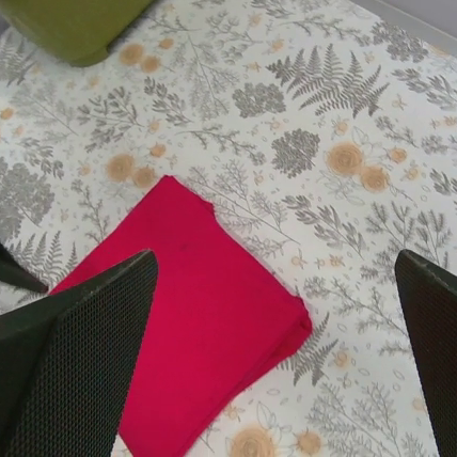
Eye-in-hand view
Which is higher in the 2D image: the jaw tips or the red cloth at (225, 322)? the jaw tips
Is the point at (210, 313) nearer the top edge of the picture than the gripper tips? no
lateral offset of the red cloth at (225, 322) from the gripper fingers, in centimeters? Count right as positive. -5.3
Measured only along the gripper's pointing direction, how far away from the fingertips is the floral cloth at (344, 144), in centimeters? 28.3
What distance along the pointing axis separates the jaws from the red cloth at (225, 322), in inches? 3.9
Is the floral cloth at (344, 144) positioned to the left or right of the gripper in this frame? right
